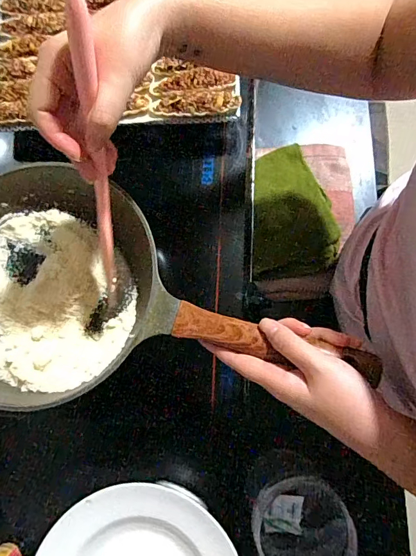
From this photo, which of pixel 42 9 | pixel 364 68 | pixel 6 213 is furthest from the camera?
pixel 42 9

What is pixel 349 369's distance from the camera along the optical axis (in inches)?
12.20

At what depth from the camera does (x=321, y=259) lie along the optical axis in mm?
555

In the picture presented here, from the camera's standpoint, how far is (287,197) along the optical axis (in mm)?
555

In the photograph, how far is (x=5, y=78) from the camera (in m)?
0.477

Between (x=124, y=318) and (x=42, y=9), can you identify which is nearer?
(x=124, y=318)

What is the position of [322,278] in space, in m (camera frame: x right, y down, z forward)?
(0.157, -0.005, 0.551)

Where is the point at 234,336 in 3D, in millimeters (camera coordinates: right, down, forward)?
(22, 47, 348)

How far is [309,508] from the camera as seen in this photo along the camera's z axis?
52.3cm

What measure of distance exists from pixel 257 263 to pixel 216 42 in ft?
1.017

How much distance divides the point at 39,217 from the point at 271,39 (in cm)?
31.2

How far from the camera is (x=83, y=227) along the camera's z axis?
0.447 meters

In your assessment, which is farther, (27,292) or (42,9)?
(42,9)

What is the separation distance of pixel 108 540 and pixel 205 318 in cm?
26.2

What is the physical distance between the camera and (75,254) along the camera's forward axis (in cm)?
42.8

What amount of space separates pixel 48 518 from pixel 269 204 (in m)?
0.511

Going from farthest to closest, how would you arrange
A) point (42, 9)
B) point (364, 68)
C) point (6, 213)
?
point (42, 9)
point (6, 213)
point (364, 68)

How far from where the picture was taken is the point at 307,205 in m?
0.556

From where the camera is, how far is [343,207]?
56.3cm

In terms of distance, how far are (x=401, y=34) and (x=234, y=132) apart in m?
0.246

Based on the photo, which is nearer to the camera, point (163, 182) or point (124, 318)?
point (124, 318)

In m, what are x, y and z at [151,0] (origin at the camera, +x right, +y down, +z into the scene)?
(-0.040, -0.197, 0.261)

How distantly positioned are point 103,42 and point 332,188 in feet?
1.339
